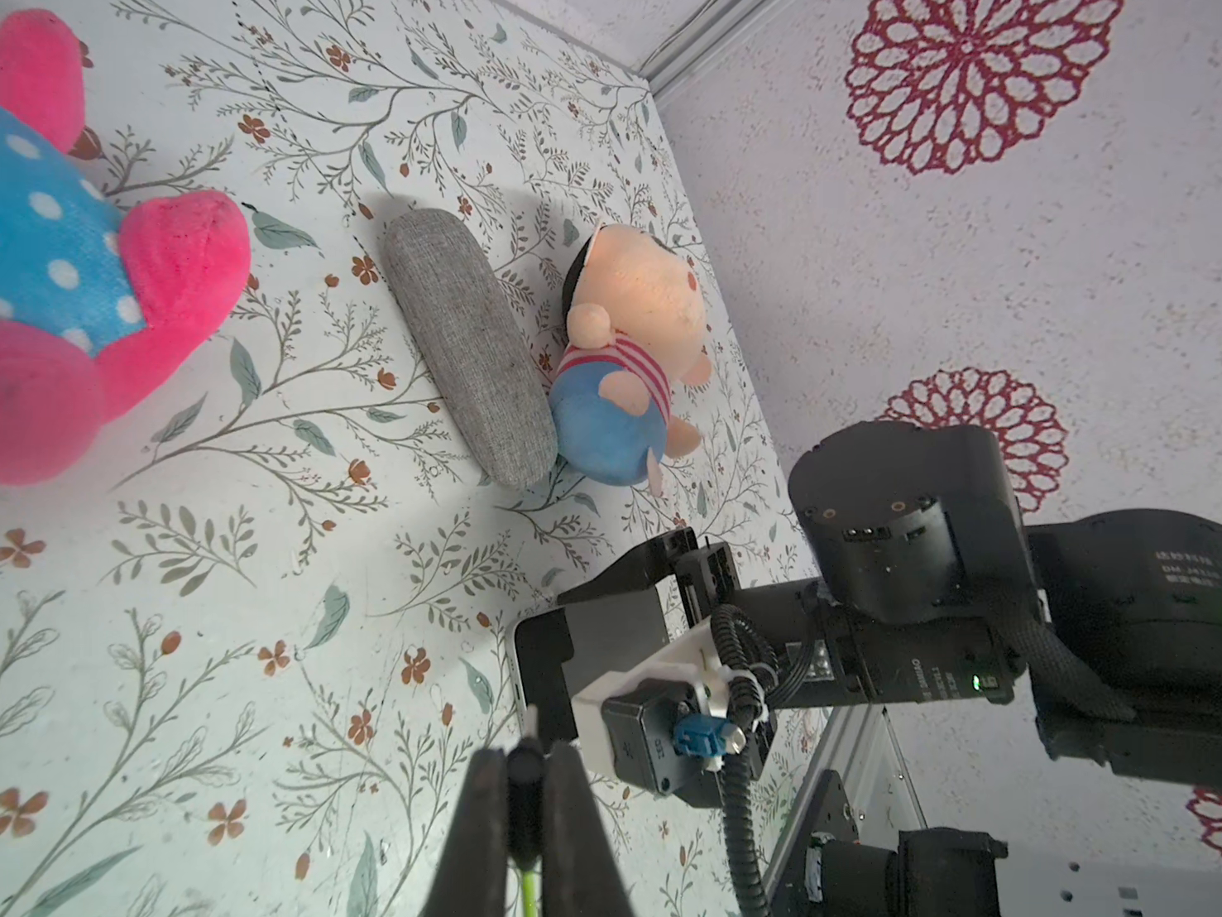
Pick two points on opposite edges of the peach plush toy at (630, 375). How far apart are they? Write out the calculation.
True size ~ 15.5 cm
Endpoints: (616, 484), (649, 237)
Apparent size = sqrt((649 - 616)**2 + (484 - 237)**2) = 249 px
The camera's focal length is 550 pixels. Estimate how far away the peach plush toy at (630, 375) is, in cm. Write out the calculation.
Depth = focal length * true size / apparent size = 550 * 15.5 / 249 = 34.2 cm
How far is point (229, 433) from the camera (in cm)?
22.8
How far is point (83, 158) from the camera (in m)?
0.21
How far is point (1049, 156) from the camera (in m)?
0.52
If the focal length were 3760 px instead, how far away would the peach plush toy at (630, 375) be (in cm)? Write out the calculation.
Depth = focal length * true size / apparent size = 3760 * 15.5 / 249 = 234.1 cm
